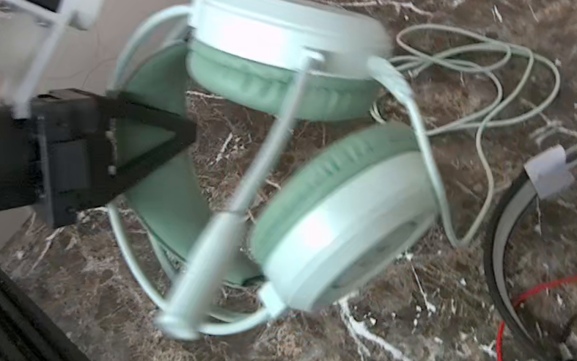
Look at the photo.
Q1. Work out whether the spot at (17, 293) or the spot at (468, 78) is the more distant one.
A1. It would be the spot at (17, 293).

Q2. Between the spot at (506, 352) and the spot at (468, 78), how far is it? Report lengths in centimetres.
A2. Close to 26.6 cm.

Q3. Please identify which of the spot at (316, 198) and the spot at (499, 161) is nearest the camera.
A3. Looks like the spot at (316, 198).

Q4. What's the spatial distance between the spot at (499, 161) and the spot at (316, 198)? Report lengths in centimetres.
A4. ~29.0 cm

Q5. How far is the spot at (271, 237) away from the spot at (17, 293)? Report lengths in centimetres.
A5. Straight line: 54.1 cm.

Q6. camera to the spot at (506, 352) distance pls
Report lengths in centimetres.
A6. Maybe 37.6 cm.

